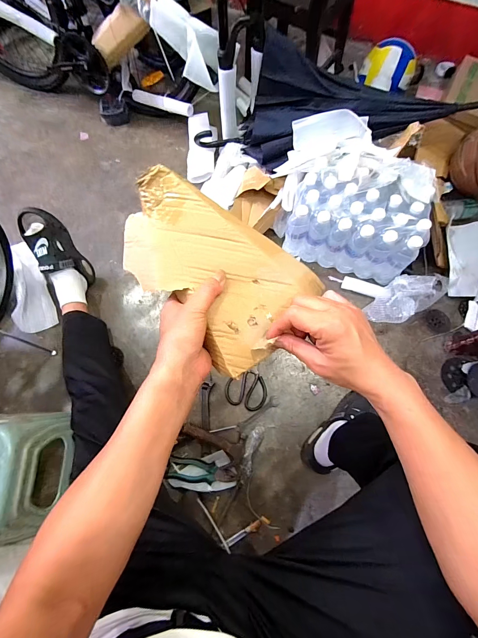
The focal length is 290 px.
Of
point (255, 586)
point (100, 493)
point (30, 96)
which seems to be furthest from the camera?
point (30, 96)

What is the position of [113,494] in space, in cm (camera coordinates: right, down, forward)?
(-11.9, 16.7, 27.5)

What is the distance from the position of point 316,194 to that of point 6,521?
104.2 centimetres

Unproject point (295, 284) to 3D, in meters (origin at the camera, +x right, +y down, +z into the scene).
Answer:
(0.072, -0.044, 0.368)

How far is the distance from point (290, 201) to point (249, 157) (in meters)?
0.267

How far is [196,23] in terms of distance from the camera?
32.36 inches

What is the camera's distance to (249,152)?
1.019 metres

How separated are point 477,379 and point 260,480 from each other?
0.688 metres

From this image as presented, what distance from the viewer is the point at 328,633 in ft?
1.052

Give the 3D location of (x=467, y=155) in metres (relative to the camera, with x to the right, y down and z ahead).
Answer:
(0.740, -0.530, 0.934)

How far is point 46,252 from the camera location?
0.799 meters

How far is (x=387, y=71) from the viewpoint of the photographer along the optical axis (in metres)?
1.026

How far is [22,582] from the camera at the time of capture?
0.245 m

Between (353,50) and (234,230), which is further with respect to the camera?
(353,50)

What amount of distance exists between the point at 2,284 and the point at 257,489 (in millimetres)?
953

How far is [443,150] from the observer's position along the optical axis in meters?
1.067

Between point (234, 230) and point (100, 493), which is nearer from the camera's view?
point (100, 493)

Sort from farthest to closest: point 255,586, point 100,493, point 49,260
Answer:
point 49,260, point 255,586, point 100,493

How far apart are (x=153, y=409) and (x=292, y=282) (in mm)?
221

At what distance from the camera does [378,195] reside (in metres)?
0.801

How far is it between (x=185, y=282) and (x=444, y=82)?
1614 millimetres

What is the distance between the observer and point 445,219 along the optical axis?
0.979 metres

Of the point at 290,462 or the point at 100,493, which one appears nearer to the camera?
the point at 100,493
